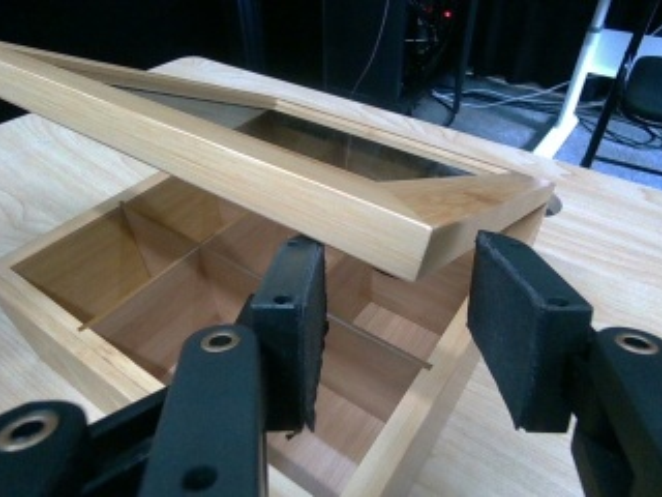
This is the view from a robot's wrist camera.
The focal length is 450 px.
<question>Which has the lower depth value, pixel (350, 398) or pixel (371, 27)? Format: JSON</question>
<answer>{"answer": "pixel (350, 398)"}</answer>
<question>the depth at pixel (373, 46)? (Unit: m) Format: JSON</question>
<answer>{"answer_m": 1.574}</answer>
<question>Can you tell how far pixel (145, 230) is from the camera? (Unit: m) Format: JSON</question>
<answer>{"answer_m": 0.281}</answer>
